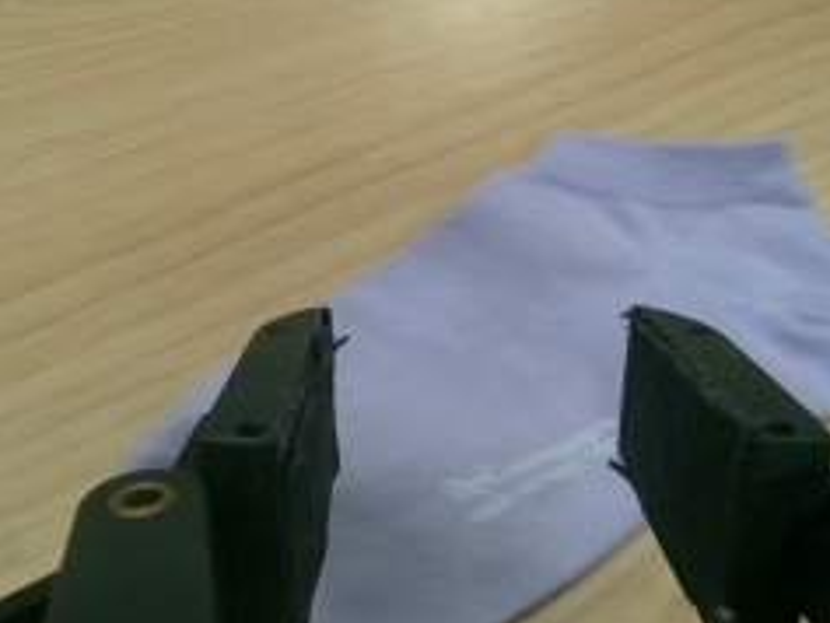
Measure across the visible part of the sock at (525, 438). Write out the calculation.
Physical span ≈ 8.0 cm
Edge pixels: (407, 247), (598, 557)
Span in pixels = √((598 - 407)² + (557 - 247)²) = 364 px
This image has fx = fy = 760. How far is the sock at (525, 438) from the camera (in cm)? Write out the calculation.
Depth = focal length × physical span / span in pixels = 760 × 8.0 / 364 = 16.7 cm
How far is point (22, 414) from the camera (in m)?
0.166
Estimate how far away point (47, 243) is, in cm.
18.8
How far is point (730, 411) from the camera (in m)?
0.075
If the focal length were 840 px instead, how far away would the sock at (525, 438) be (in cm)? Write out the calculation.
Depth = focal length × physical span / span in pixels = 840 × 8.0 / 364 = 18.5 cm
